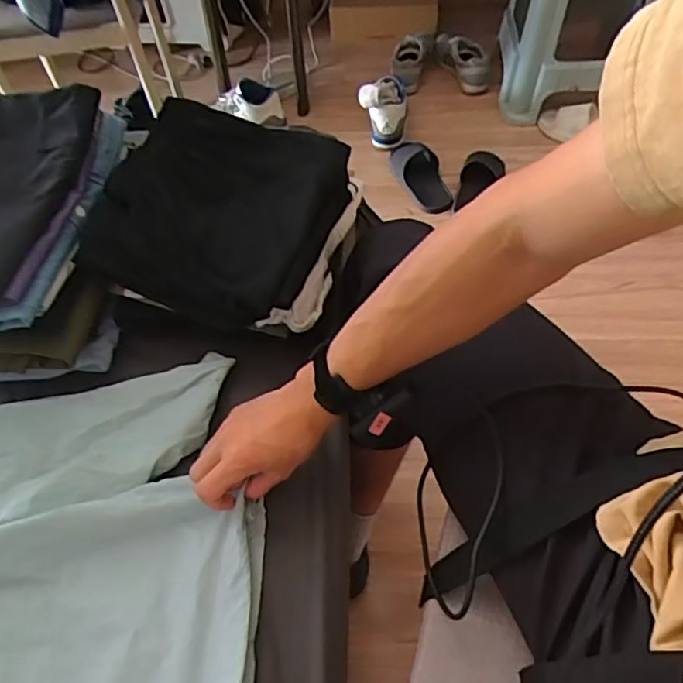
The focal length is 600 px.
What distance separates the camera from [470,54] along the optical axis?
5.388ft

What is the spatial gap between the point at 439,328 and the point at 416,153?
115.4cm

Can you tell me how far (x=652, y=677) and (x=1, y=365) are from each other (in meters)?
0.646

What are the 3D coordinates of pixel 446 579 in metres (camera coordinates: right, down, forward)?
(0.096, 0.218, 0.551)

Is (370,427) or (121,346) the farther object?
(121,346)

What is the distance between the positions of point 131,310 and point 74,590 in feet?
1.054

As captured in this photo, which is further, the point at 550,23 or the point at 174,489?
the point at 550,23

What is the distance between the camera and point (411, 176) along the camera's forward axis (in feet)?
4.938

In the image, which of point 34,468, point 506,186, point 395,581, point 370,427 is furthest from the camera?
point 395,581

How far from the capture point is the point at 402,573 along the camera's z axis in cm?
96.2

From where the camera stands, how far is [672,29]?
276 millimetres

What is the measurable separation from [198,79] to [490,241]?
179.1 centimetres

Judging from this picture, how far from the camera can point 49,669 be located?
527mm

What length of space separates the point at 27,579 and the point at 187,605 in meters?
0.158

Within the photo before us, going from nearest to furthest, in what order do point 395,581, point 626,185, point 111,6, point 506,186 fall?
point 626,185 < point 506,186 < point 395,581 < point 111,6

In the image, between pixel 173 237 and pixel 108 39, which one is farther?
pixel 108 39

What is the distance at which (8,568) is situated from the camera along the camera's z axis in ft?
1.837

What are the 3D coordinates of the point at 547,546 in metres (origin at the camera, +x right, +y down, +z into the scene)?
(0.157, 0.157, 0.460)

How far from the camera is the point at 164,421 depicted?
0.642 metres

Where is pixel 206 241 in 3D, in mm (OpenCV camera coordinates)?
(-147, -109, 655)

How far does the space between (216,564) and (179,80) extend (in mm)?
1708

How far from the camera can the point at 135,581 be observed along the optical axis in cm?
56.2

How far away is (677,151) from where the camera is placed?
27.3 centimetres
